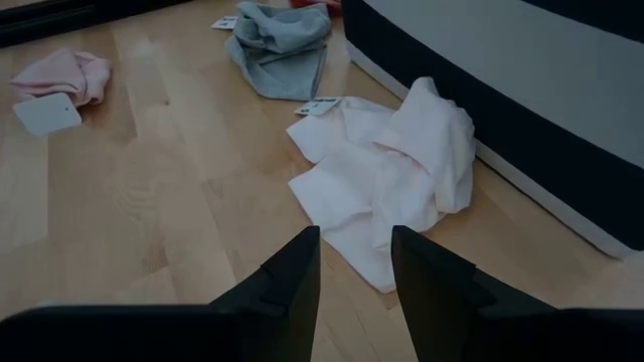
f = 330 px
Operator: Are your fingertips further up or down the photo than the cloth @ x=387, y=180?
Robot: The fingertips are further down in the photo.
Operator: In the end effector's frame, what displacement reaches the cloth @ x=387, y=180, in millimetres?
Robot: The gripper should go 34 millimetres right, 26 millimetres down and 126 millimetres forward.
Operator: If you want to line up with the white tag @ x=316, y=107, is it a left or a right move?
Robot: Left!
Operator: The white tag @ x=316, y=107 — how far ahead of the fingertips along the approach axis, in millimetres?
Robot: Roughly 243 millimetres.
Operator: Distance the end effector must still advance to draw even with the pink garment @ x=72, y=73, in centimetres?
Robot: Roughly 29.0 centimetres ahead of the tips.
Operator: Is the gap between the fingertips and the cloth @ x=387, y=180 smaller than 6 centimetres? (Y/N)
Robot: N
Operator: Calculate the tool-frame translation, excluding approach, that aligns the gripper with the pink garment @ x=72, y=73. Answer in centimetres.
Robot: It's 29.7 centimetres left and 4.3 centimetres up.
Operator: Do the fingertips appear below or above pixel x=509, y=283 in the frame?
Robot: In the frame, the fingertips are above pixel x=509, y=283.
